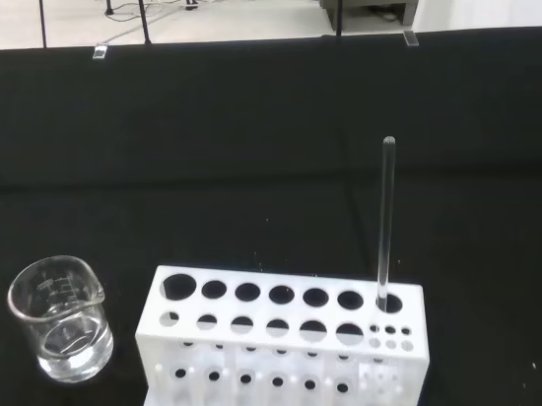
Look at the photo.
- distance camera to the spot at 303,225: 0.685 m
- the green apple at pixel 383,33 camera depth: no green apple in view
- viewer distance to the spot at 236,79: 0.909 m
- white test tube rack in view: Y
